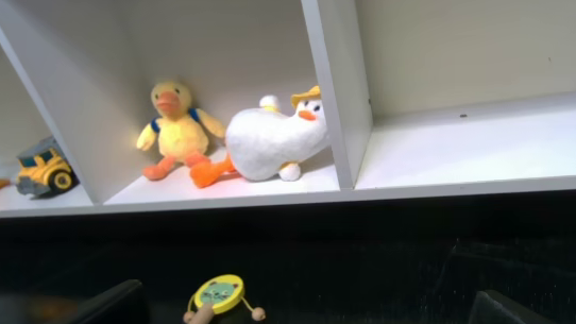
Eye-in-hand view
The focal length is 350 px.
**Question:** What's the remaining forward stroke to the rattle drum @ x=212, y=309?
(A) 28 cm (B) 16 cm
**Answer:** B

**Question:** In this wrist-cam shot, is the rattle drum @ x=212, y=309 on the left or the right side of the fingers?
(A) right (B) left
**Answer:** B

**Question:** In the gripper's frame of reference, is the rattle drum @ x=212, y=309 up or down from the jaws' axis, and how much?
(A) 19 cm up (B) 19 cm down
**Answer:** B

